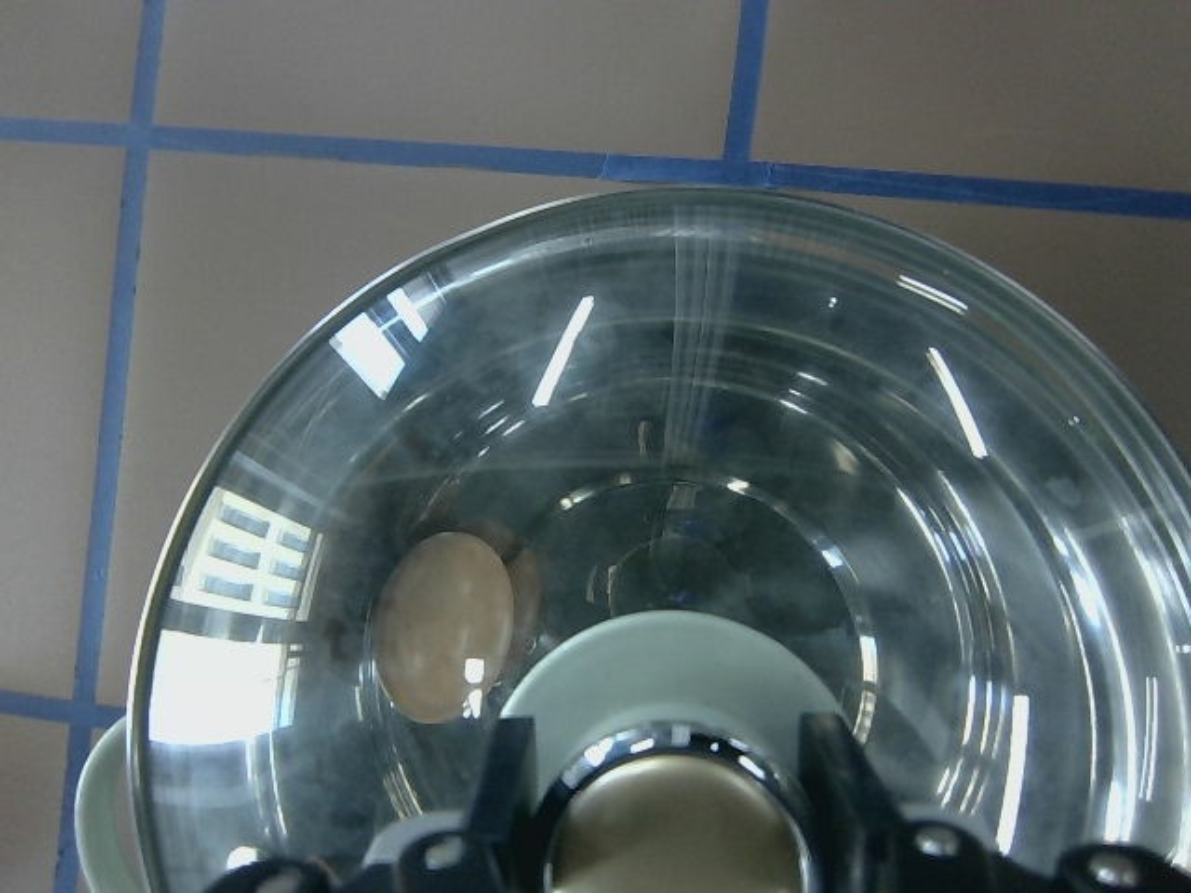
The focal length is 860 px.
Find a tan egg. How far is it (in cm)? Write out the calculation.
Position in the image: (443, 613)
Opposite edges: (412, 719), (472, 537)
Span in the image = sqrt((472 - 412)^2 + (719 - 537)^2) = 192 px
Physical span ≈ 5.4 cm
Depth = focal length * physical span / span in the image = 860 * 5.4 / 192 = 24.2 cm
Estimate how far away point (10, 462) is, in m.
0.355
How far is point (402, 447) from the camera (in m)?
0.230
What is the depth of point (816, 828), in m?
0.139
